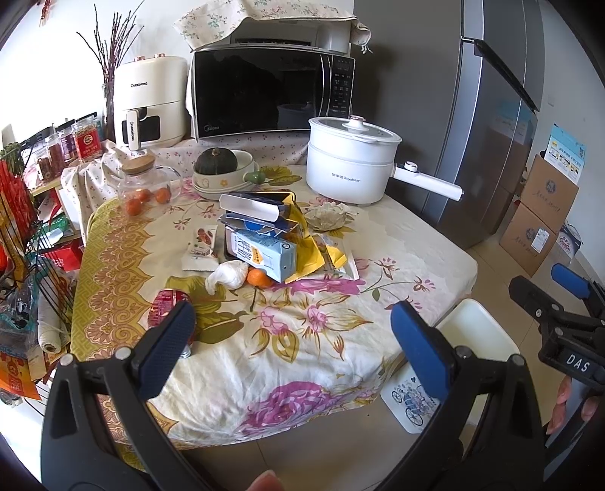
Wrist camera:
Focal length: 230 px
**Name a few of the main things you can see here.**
Microwave, white pot with lid, fridge, table, cardboard boxes

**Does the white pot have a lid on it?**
Yes, the white pot is covered with a lid.

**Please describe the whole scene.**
A table covered with a flowered cloth holds a pile of boxes and packets, a glass jar, and a white pot with a long handle. Behind it are a black microwave and a white appliance, with a tall grey fridge to the right. Dark gripper jaws with blue pads reach in from the bottom and the right side.

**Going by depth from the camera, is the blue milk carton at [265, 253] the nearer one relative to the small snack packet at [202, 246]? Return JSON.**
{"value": true}

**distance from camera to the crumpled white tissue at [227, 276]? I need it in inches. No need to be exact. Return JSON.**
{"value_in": 13}

